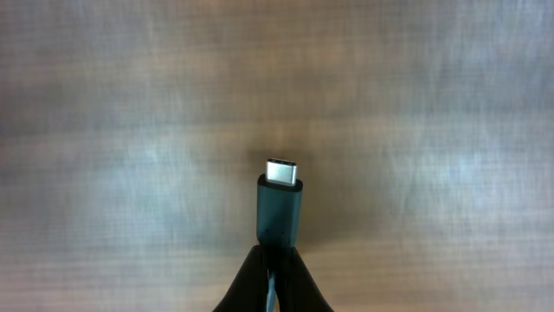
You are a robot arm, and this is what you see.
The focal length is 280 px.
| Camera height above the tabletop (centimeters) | 7 |
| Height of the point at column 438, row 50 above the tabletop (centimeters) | 0 |
